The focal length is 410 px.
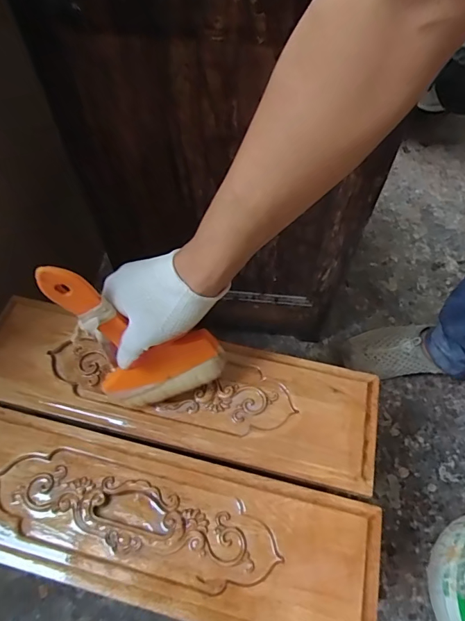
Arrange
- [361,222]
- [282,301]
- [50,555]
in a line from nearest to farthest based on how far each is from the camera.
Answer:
[50,555] → [361,222] → [282,301]

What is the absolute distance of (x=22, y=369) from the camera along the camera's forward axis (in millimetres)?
481

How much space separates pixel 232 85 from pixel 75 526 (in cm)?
46.9

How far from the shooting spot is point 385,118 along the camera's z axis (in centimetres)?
28.1

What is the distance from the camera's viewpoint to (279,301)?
0.748m

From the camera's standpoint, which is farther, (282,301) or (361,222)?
(282,301)

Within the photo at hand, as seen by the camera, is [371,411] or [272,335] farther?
[272,335]

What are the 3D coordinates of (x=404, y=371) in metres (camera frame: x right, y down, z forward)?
(0.327, 0.115, 0.785)

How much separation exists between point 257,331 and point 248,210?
57.8 centimetres

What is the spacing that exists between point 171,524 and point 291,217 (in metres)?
0.310

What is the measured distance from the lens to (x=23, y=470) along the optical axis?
0.425m

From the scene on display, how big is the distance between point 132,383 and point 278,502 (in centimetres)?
18.7

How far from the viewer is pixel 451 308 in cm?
71.3

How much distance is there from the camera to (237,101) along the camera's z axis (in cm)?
44.3

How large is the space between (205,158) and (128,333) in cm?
26.1

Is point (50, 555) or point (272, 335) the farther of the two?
point (272, 335)

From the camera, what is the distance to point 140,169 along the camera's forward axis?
1.758 ft

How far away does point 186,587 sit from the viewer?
14.74 inches

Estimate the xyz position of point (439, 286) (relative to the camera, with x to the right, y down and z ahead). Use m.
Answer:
(0.466, -0.054, 0.927)

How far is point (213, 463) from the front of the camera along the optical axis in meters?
0.433

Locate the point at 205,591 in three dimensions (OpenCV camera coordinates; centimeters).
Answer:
(-2.4, 25.4, 37.3)

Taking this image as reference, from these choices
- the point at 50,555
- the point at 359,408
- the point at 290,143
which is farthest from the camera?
the point at 359,408

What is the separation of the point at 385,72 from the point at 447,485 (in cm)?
69.1
